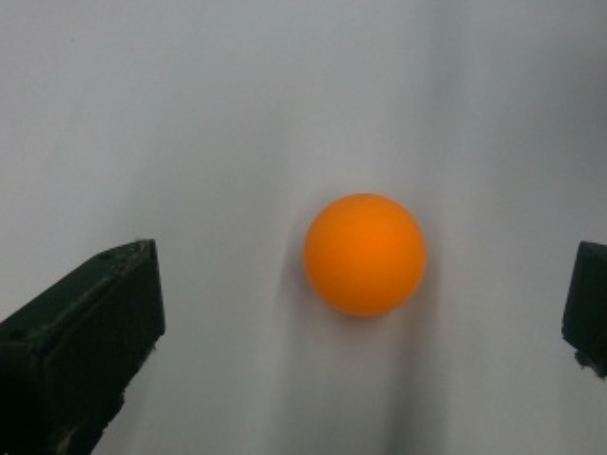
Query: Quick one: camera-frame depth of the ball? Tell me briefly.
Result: The camera is separated from the ball by 0.120 m.
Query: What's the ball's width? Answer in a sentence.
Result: To fit around the ball, the fingers should spread 0.039 m.
